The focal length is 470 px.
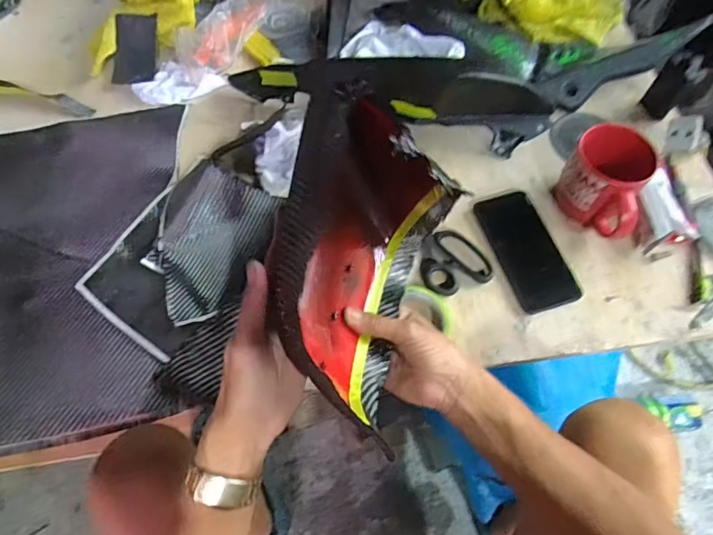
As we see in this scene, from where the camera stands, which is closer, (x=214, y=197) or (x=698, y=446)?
(x=214, y=197)

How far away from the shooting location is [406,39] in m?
0.737

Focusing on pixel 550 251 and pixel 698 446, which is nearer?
pixel 550 251

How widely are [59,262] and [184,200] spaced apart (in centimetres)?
18.3

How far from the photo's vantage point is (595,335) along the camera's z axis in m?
0.559

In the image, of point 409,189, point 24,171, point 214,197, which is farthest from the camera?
point 24,171

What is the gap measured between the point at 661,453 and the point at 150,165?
708 millimetres

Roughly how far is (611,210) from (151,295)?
1.852 ft

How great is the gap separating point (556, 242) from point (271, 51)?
1.754 feet

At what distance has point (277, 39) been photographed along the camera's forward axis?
793mm

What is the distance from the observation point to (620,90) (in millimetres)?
723

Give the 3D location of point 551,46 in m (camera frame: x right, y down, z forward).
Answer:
(0.306, -0.346, 0.743)

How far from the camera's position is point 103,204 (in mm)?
670

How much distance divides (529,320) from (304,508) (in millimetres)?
532

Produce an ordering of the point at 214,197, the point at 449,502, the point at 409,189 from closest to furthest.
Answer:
the point at 409,189
the point at 214,197
the point at 449,502

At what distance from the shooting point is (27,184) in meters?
0.668

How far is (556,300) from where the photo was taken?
568 millimetres

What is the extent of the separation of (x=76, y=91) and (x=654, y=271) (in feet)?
2.829

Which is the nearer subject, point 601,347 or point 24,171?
point 601,347

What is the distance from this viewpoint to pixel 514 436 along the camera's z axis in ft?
1.300

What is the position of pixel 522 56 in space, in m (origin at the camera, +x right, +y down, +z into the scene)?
(0.252, -0.321, 0.720)

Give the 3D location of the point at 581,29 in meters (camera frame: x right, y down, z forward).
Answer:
(0.369, -0.390, 0.777)

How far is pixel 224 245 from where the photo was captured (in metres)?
0.597
